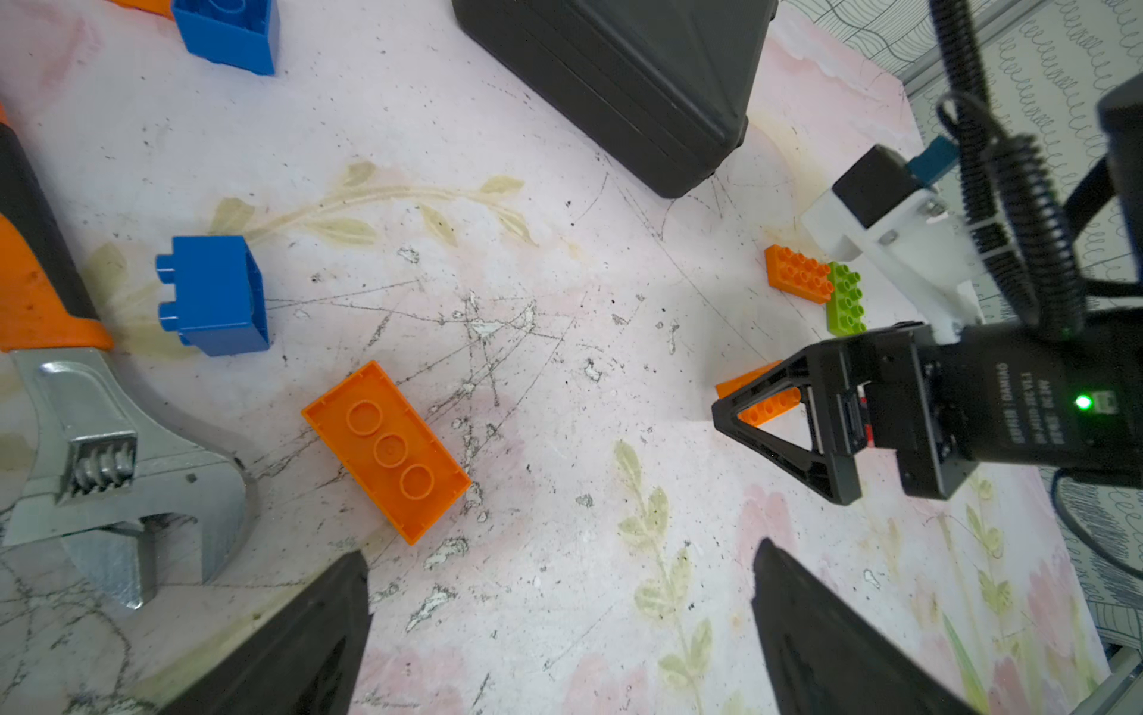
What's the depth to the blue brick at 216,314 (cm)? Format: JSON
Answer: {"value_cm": 13.1}
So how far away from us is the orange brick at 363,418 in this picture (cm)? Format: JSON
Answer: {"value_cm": 15.8}
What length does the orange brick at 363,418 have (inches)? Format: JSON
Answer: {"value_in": 2.5}
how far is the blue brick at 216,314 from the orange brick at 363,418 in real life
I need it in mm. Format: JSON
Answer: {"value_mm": 57}
